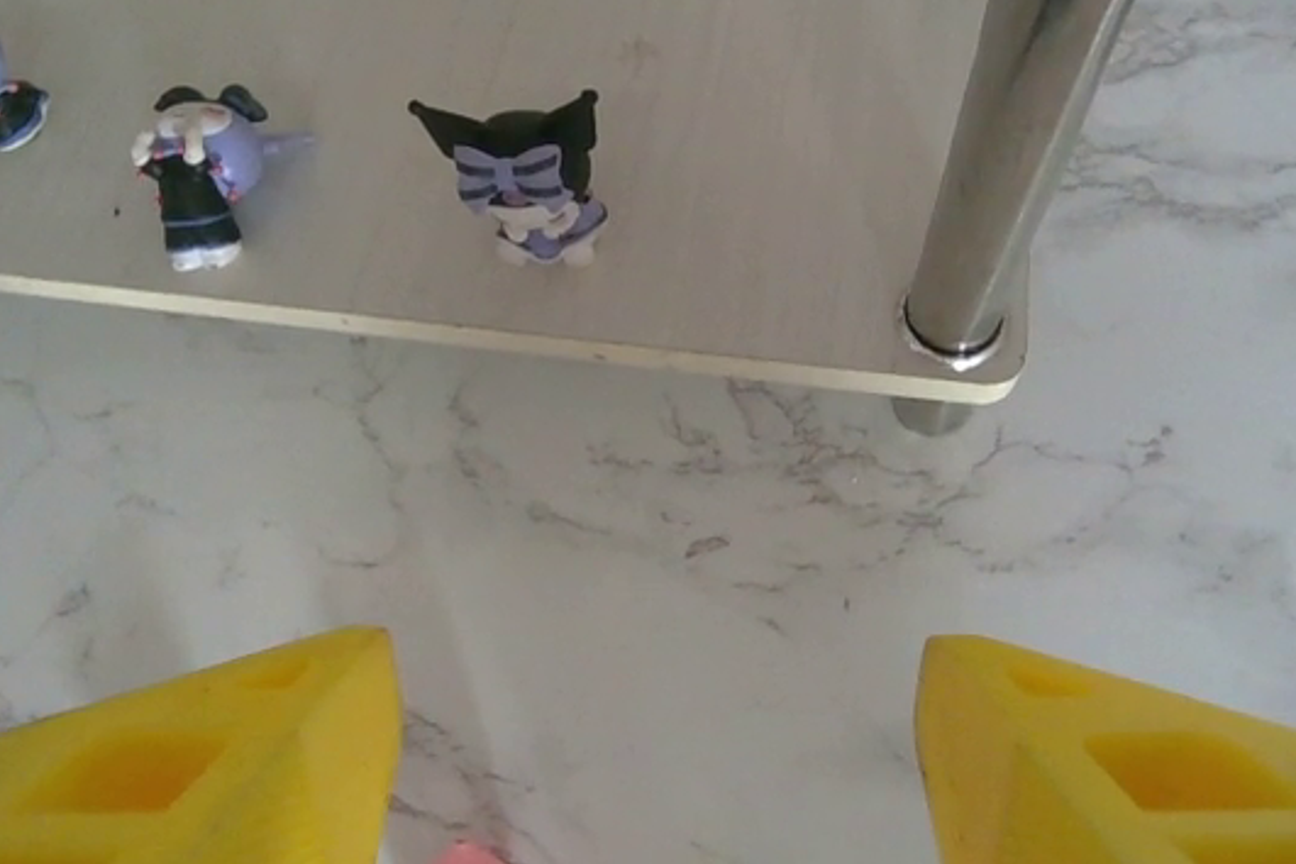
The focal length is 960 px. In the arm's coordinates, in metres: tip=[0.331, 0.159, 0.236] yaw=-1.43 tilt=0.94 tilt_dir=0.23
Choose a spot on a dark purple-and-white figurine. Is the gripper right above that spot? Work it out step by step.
Dark purple-and-white figurine: pixel (203, 150)
Spot straight below the gripper: (753, 786)
Offset right in the image ≈ -0.154 m
Offset up in the image ≈ 0.171 m
Image right, in the arm's axes = (cos(yaw), sin(yaw)) = (cos(-1.43), sin(-1.43)) = (0.140, -0.990)
Image up, in the arm's axes = (-sin(yaw), cos(yaw)) = (0.990, 0.140)
Move = offset right × image right + offset up × image up = -0.154 × (0.140, -0.990) + 0.171 × (0.990, 0.140) = (0.148, 0.176) m
Goal = tip + move = (0.331, 0.159) + (0.148, 0.176) = (0.479, 0.335) m
Length of the move = √(0.148² + 0.176²) = 0.230 m
Lined up (within 0.02 m)? 0.230 ≥ 0.02, so no
